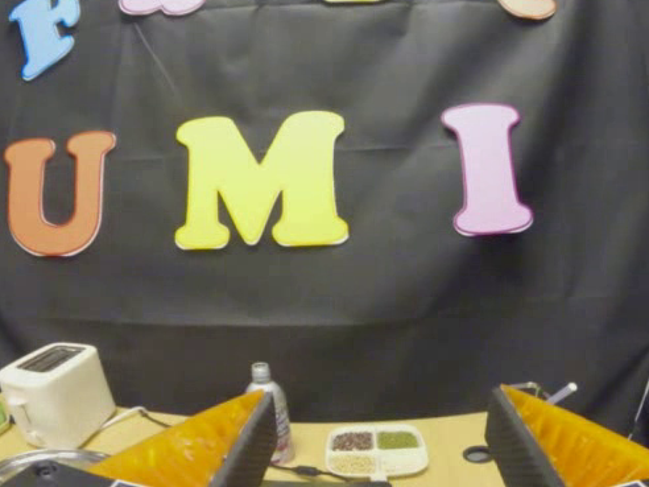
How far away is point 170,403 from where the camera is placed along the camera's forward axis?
0.850 m

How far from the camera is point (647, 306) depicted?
730 millimetres

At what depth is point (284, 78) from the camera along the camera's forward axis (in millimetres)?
840

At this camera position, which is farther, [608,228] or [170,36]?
[170,36]

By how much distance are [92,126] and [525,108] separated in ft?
3.166

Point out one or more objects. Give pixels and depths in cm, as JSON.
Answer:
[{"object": "divided snack dish", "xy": [376, 450], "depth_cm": 59.8}]

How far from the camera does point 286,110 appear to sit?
839 millimetres

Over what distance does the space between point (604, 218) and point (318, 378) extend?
0.711m

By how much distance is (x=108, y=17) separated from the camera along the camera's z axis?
85.1 centimetres

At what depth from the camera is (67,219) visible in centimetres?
85.0

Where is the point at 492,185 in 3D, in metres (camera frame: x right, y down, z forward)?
(0.331, -0.130, 0.788)

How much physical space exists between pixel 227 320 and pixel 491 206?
0.588 m

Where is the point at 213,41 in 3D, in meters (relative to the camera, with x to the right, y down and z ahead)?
(-0.268, -0.513, 0.844)

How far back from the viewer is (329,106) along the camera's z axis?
83.4 centimetres

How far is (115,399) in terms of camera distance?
0.851 meters

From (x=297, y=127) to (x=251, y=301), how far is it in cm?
40.7
